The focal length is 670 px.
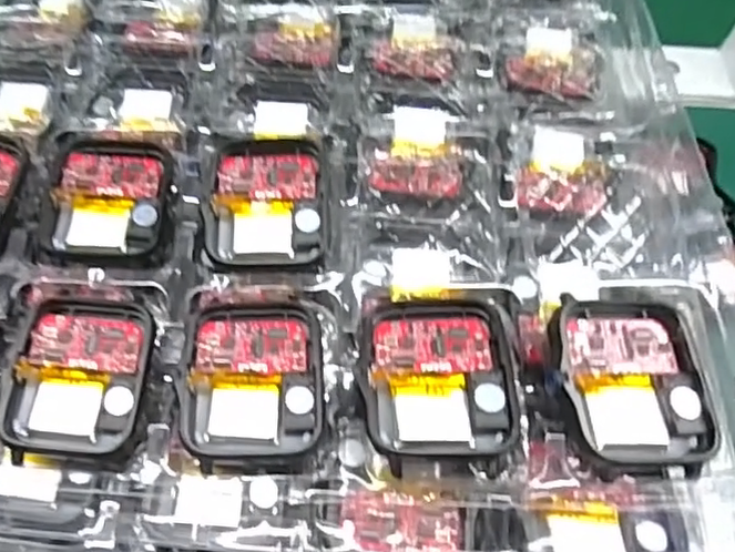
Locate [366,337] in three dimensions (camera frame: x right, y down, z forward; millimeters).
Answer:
(-1, 17, 183)

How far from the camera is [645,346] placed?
0.19m

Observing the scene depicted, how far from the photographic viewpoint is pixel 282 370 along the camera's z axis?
181mm

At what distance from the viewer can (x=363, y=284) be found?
19.4 cm

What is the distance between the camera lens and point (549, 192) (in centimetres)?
21.9

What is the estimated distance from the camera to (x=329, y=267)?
198 millimetres

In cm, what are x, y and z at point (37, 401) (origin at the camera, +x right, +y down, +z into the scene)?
(-8.9, 3.4, 17.1)

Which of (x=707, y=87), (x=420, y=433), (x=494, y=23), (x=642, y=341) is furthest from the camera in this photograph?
(x=707, y=87)

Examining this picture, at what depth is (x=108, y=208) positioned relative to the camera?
19.9cm

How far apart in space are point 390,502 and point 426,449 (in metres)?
0.02

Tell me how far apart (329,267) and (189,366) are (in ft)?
0.17

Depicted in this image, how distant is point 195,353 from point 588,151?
153mm

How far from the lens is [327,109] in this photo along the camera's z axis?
0.24 m

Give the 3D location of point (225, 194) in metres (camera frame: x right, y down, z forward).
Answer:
(-0.044, -0.025, 0.202)

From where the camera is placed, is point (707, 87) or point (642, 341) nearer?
point (642, 341)

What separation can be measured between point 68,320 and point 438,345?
0.10 meters

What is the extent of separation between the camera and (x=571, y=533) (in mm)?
180

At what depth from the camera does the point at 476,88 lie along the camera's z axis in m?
0.24

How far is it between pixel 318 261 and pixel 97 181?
7.5 centimetres

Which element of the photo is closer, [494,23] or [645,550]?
[645,550]

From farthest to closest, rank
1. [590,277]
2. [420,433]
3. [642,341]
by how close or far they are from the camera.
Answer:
[590,277]
[642,341]
[420,433]

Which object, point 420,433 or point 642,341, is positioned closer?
point 420,433

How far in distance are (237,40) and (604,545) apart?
198 mm
